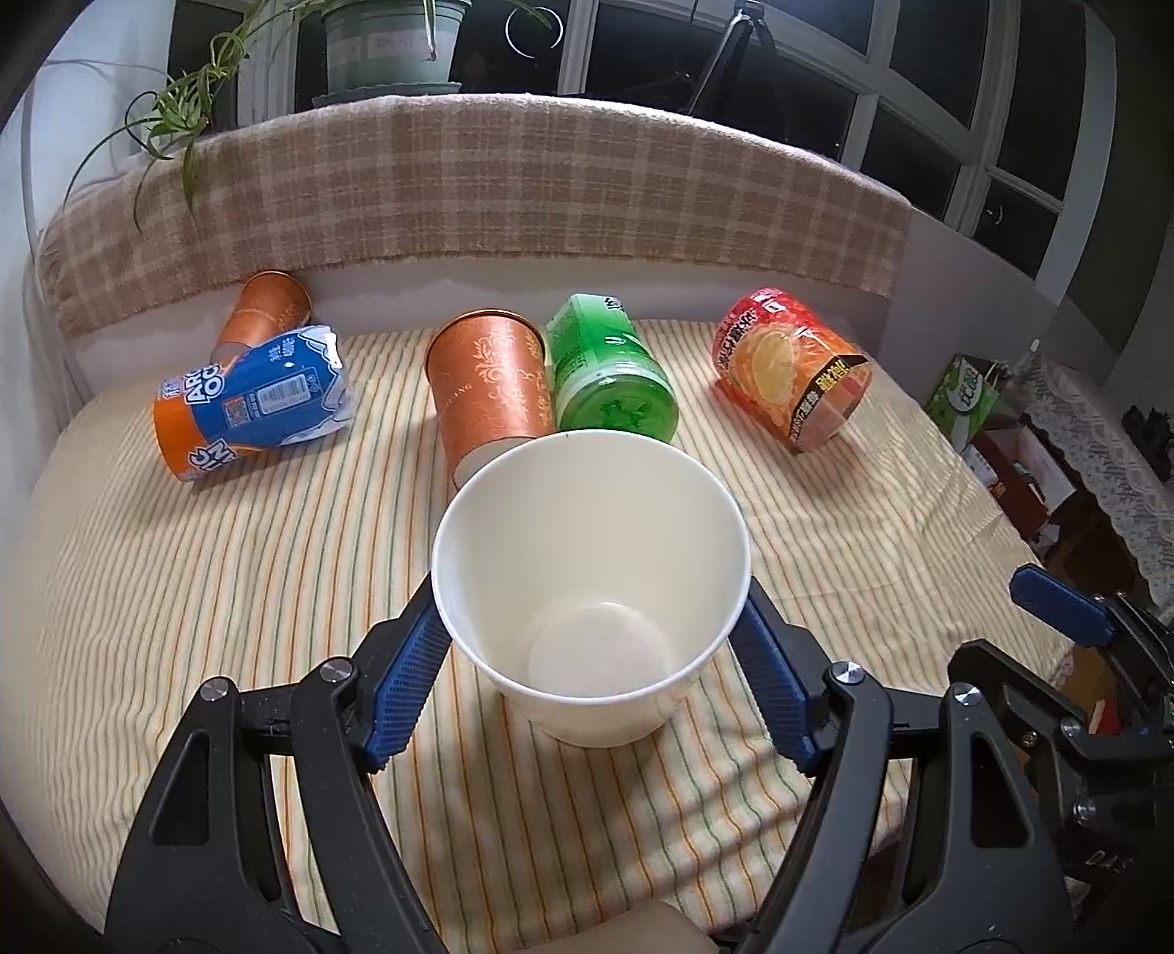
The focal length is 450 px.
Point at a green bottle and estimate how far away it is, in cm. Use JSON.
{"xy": [609, 382], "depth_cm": 21.3}
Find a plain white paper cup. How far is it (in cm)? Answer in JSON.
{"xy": [593, 558], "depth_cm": 14.7}
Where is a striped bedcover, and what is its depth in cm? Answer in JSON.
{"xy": [475, 816], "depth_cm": 12.0}
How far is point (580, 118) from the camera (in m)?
0.258
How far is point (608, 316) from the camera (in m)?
0.269
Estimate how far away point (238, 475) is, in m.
0.210
